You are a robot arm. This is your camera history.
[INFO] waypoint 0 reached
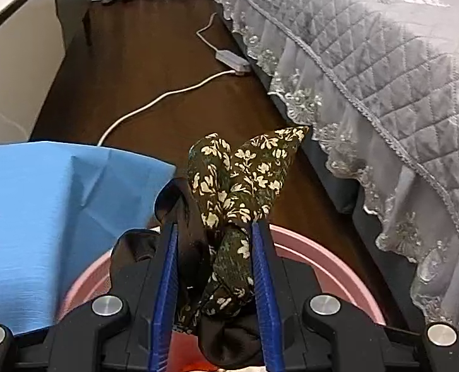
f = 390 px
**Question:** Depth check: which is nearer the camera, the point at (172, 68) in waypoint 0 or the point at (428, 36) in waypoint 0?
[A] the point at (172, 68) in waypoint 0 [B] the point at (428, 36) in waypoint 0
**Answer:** [B] the point at (428, 36) in waypoint 0

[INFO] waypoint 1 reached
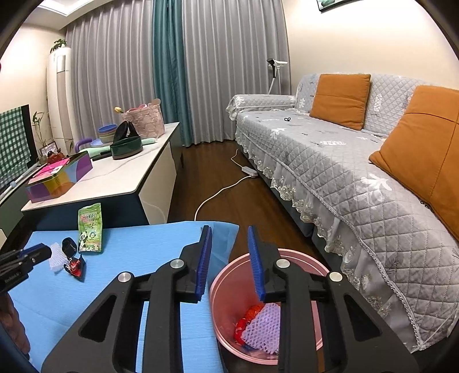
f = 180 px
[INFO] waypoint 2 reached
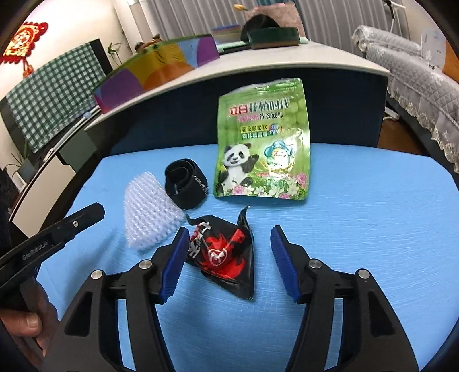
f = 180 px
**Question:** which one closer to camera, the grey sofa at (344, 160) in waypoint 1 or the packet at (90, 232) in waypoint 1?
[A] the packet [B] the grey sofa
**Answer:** [A] the packet

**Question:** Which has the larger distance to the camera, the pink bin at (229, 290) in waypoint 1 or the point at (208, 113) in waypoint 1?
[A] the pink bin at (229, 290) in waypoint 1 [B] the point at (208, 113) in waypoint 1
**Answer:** [B] the point at (208, 113) in waypoint 1

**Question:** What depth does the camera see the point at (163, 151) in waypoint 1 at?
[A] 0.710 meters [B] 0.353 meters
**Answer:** [A] 0.710 meters

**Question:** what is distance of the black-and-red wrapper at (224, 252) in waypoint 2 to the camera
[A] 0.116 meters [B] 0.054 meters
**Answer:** [A] 0.116 meters

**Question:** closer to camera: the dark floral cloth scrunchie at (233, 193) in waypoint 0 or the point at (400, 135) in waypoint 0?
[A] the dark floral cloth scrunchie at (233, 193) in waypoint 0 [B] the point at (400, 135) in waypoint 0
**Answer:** [A] the dark floral cloth scrunchie at (233, 193) in waypoint 0

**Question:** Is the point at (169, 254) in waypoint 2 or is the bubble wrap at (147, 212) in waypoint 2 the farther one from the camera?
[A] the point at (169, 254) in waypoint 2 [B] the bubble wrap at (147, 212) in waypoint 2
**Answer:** [B] the bubble wrap at (147, 212) in waypoint 2

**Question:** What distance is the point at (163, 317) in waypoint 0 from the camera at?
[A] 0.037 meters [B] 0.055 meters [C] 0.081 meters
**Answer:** [C] 0.081 meters

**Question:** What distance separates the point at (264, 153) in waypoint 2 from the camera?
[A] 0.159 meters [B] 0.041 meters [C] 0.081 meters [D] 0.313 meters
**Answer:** [A] 0.159 meters

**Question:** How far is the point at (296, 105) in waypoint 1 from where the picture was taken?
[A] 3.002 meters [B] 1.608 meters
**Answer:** [B] 1.608 meters

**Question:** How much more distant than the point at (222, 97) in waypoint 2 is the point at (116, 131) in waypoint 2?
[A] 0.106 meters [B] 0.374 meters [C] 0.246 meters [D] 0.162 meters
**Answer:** [A] 0.106 meters

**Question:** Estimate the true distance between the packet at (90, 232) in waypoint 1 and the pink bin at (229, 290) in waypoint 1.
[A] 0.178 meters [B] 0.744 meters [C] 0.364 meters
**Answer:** [C] 0.364 meters

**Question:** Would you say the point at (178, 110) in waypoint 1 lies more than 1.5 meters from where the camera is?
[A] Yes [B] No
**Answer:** [A] Yes

